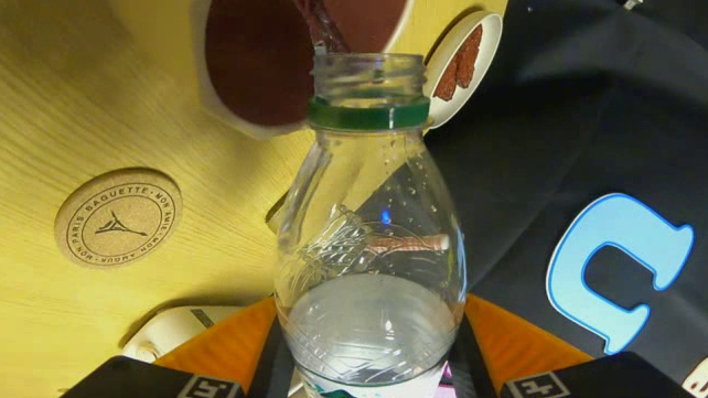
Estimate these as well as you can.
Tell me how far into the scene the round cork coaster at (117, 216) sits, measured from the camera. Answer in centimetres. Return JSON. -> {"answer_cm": 23.6}
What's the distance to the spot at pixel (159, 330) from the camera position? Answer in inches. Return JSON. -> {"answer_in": 10.8}
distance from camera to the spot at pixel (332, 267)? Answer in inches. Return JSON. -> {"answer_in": 3.7}
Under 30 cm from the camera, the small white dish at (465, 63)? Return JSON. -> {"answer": false}
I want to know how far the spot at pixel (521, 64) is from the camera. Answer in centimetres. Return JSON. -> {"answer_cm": 63.3}
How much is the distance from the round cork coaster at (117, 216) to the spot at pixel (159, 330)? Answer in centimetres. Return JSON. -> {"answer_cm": 12.5}
